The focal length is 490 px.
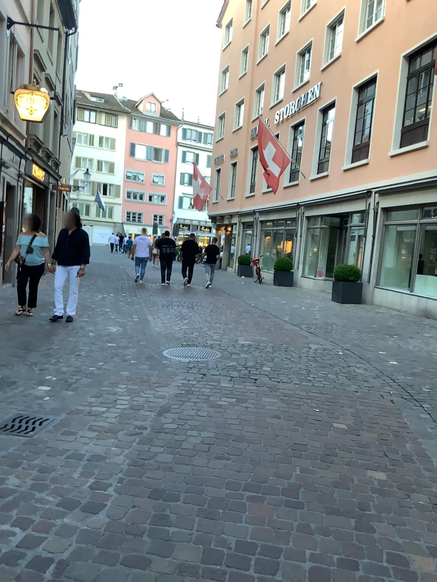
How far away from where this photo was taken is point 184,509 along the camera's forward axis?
90.4 inches

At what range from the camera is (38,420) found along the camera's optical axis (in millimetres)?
3266

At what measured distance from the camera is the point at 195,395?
4.09 m

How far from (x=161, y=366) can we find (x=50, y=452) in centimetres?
219

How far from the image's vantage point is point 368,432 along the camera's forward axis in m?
3.58

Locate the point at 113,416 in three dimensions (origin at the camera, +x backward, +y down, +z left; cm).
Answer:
(-347, 94, 74)

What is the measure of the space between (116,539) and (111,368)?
2.75 metres

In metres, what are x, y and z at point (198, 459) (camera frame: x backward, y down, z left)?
(-2.86, 1.03, 0.12)

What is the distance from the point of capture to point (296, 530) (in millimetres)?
2205

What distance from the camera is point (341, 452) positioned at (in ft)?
10.3

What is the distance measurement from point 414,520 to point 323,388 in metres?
2.21

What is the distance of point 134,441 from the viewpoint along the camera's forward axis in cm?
305

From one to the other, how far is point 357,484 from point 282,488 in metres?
0.46

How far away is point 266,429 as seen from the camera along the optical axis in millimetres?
3432

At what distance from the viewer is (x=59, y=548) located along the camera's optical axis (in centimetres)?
195

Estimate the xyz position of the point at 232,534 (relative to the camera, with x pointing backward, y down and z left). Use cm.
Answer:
(-213, 110, -6)
